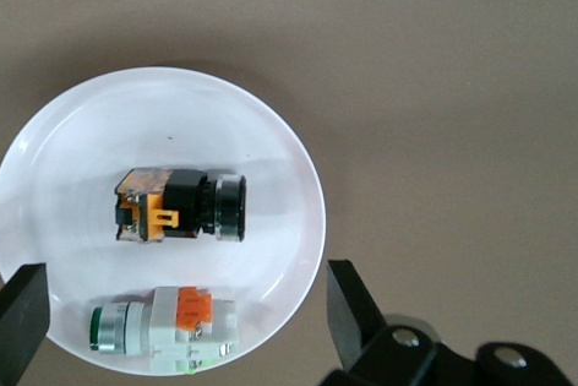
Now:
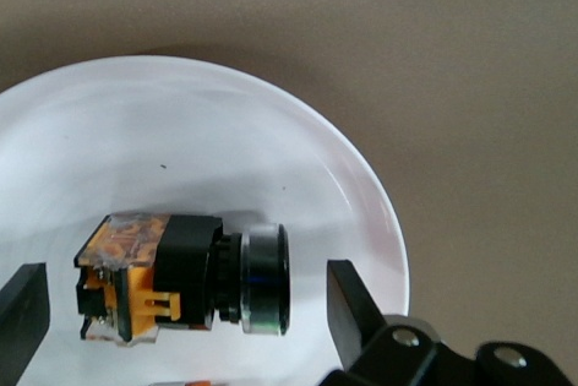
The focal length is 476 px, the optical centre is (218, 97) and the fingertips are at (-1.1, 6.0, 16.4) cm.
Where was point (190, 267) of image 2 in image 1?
[185, 196]
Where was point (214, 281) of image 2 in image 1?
[199, 205]
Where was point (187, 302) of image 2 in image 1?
[182, 217]
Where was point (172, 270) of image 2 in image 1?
[173, 197]
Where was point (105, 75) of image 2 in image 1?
[133, 79]
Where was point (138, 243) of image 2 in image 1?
[153, 183]
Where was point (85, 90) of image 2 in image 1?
[119, 87]
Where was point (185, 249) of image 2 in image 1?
[182, 186]
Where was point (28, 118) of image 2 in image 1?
[83, 105]
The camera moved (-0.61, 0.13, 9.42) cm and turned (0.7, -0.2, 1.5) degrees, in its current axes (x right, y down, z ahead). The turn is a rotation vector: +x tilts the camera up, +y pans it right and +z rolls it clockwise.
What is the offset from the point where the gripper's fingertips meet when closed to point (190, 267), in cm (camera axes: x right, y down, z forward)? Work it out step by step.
Match in image 1: (185, 196)
Lens distortion: small
With the camera's turn undone = (185, 196) rotated by (-0.7, 0.2, -1.5) degrees = (189, 203)
Shift in y = 203 − 267 = -64 px
Pixels from centre = 203 − 97 = 106 px
Depth = (focal length × move down − pixels from centre × move ahead) ÷ shift = (476 × 0.13 − 106 × 9.42) ÷ (-64) = (61.88 − 998.52) ÷ (-64) = -936.64 ÷ (-64) = 14.6 cm
Right of the camera = (x − centre x) × depth ÷ focal length = (190 − 218) × 14.6 ÷ 476 = -0.9 cm
Down from the camera = (y − centre y) × depth ÷ focal length = (267 − 97) × 14.6 ÷ 476 = 5.2 cm
Offset = (right, down, depth) − fingertips = (-0.9, 5.2, 14.6) − (-1.1, 6.0, 16.4) = (0.2, -0.8, -1.8) cm
Would the fingertips close on that exact spot? yes
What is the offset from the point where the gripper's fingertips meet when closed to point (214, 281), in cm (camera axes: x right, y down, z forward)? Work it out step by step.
Match in image 1: (199, 205)
Lens distortion: small
With the camera's turn undone = (199, 205) rotated by (-0.7, 0.2, -1.5) degrees = (204, 212)
Shift in y = 212 − 281 = -69 px
Pixels from centre = 212 − 97 = 115 px
Depth = (focal length × move down − pixels from centre × move ahead) ÷ shift = (476 × 0.13 − 115 × 9.42) ÷ (-69) = (61.88 − 1083.3) ÷ (-69) = -1021.42 ÷ (-69) = 14.8 cm
Right of the camera = (x − centre x) × depth ÷ focal length = (214 − 218) × 14.8 ÷ 476 = -0.1 cm
Down from the camera = (y − centre y) × depth ÷ focal length = (281 − 97) × 14.8 ÷ 476 = 5.7 cm
Offset = (right, down, depth) − fingertips = (-0.1, 5.7, 14.8) − (-1.1, 6.0, 16.4) = (1.0, -0.3, -1.6) cm
Would the fingertips close on that exact spot? yes
